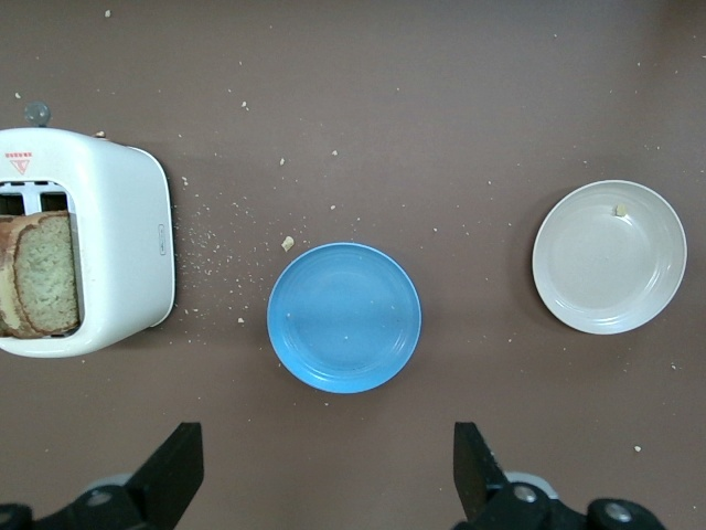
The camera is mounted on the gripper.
Q: Which half of a non-mirrored copy of this photo contains the toaster, left or right?
A) right B) left
A: B
Q: If the photo were flipped vertically, which side would the toaster be on, left or right?
A) left B) right
A: A
